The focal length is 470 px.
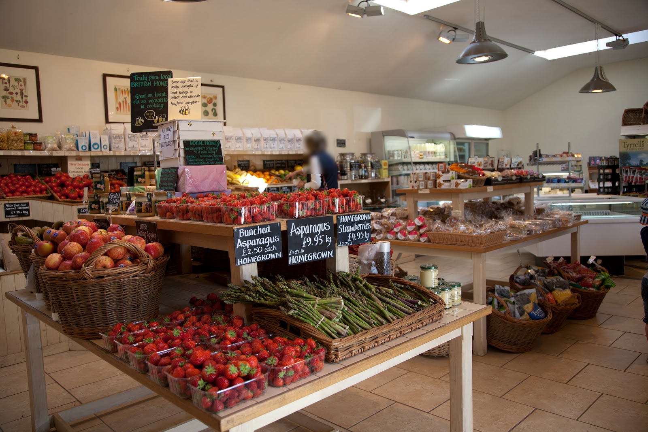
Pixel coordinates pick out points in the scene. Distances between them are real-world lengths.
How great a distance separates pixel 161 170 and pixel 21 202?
2.72 metres

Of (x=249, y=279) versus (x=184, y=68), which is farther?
(x=184, y=68)

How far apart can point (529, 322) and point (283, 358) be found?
9.01 feet

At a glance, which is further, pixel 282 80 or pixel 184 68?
pixel 282 80

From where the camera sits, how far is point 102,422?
2.92 metres

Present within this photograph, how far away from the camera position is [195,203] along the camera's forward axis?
86.8 inches

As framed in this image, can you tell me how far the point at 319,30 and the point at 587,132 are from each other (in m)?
9.21

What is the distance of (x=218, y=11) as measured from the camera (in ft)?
18.0

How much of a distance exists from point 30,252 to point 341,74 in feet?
20.6

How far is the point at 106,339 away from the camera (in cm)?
180

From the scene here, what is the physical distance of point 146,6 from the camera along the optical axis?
16.6 ft

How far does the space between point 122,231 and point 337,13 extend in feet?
15.7

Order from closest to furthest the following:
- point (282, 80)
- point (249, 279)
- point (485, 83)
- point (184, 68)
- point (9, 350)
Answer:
point (249, 279) → point (9, 350) → point (184, 68) → point (282, 80) → point (485, 83)

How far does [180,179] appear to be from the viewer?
9.73 ft

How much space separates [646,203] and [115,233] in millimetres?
3504

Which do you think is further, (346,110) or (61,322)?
(346,110)

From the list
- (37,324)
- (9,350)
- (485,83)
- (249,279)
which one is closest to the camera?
(249,279)

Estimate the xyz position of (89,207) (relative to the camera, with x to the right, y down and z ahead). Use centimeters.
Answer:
(-169, -6, 337)

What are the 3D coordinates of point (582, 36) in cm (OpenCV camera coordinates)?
(520, -362, 943)

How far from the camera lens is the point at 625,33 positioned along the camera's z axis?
959cm

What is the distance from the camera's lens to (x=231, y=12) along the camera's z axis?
5594 millimetres

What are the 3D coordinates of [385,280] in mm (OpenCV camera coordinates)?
(299, 312, 2268)

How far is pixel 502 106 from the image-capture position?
528 inches
